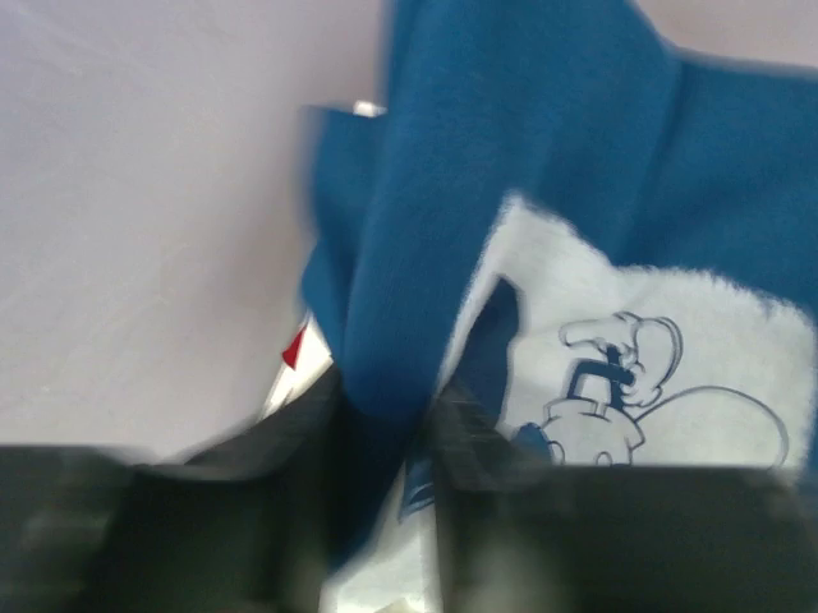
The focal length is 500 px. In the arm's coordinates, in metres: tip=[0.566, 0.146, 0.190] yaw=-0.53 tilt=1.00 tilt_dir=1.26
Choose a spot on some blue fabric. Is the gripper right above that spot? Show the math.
Blue fabric: at (669, 153)
Going straight down, the gripper lands at: (387, 369)
Offset right in the image: about 0.093 m
Offset up in the image: about 0.090 m
Image right, in the arm's axes = (cos(yaw), sin(yaw)) = (cos(-0.53), sin(-0.53)) = (0.863, -0.506)
Image up, in the arm's axes = (-sin(yaw), cos(yaw)) = (0.506, 0.863)
Move = offset right * image right + offset up * image up = 0.093 * (0.863, -0.506) + 0.090 * (0.506, 0.863) = (0.126, 0.031) m
Goal = tip + move = (0.566, 0.146) + (0.126, 0.031) = (0.692, 0.177) m
Length of the move = sqrt(0.126^2 + 0.031^2) = 0.130 m
Lined up (within 0.02 m)? 0.130 >= 0.02, so no
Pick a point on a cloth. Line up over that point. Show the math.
Cloth: at (569, 226)
Going straight down, the gripper lands at: (387, 369)
Offset right in the image: about 0.052 m
Offset up in the image: about 0.058 m
Image right, in the arm's axes = (cos(yaw), sin(yaw)) = (cos(-0.53), sin(-0.53)) = (0.863, -0.506)
Image up, in the arm's axes = (-sin(yaw), cos(yaw)) = (0.506, 0.863)
Move = offset right * image right + offset up * image up = 0.052 * (0.863, -0.506) + 0.058 * (0.506, 0.863) = (0.074, 0.024) m
Goal = tip + move = (0.566, 0.146) + (0.074, 0.024) = (0.640, 0.170) m
Length of the move = sqrt(0.074^2 + 0.024^2) = 0.078 m
Lined up before the move (within 0.02 m)? 0.078 >= 0.02, so no
